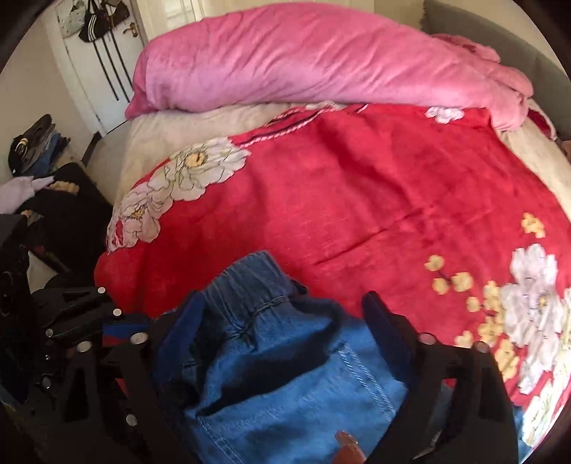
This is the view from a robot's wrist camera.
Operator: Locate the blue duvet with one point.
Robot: I can't find the blue duvet in this picture.
Operator: What's farther from the viewpoint: the spot at column 447, row 150 or the spot at column 250, row 357? Reply in plain English.
Robot: The spot at column 447, row 150 sits farther back.
Operator: For this image, determine the depth of the spot at column 314, row 170. Reply in plain English.
Robot: 23.1 cm, roughly.
